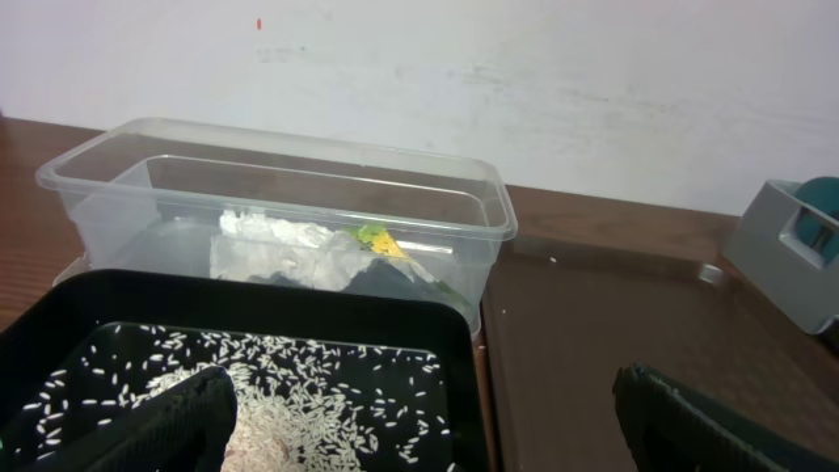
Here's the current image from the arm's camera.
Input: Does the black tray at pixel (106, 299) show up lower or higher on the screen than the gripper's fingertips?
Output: higher
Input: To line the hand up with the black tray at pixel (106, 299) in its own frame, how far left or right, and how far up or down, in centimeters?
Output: 22.0 cm left and 9.7 cm down
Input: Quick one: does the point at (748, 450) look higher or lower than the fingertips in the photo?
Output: lower
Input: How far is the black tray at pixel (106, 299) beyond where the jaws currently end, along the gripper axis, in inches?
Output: 6.9 in
